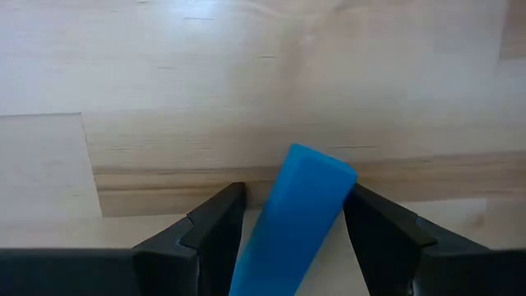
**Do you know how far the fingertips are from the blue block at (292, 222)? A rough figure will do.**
0.02 m.

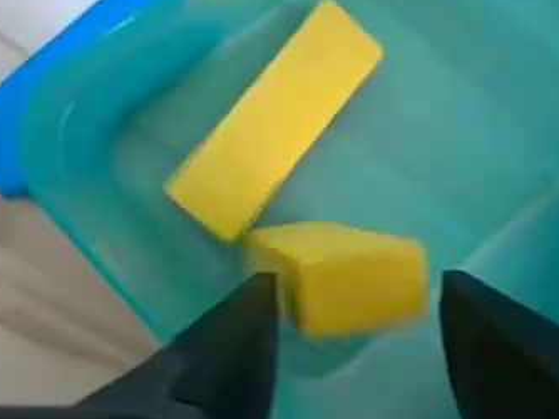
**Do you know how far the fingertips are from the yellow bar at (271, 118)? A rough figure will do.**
0.07 m.

